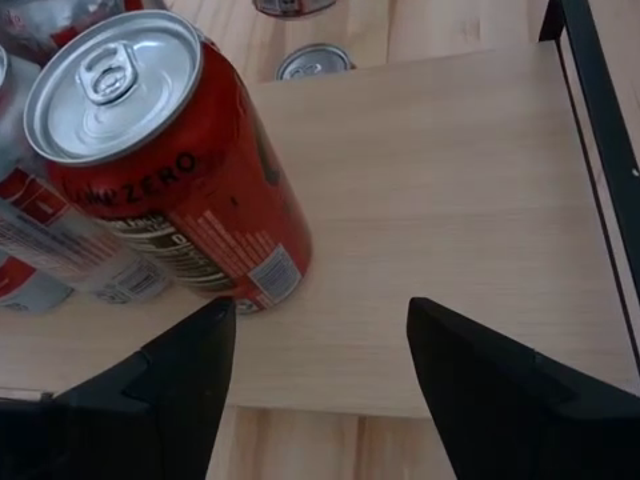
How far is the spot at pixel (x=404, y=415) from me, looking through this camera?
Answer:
17.7 cm.
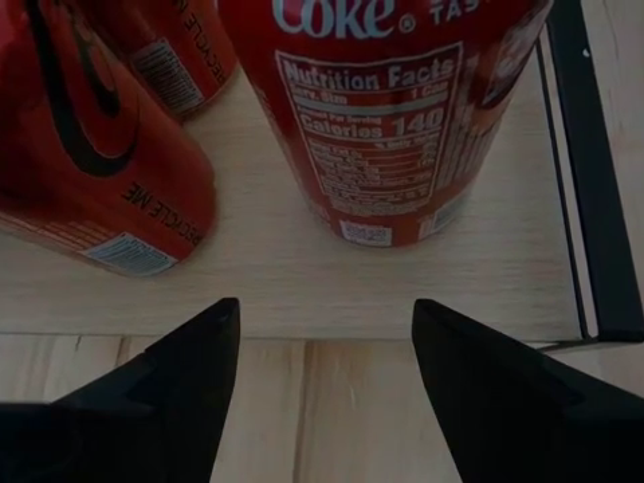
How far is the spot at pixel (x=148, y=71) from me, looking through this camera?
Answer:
16.1 cm.
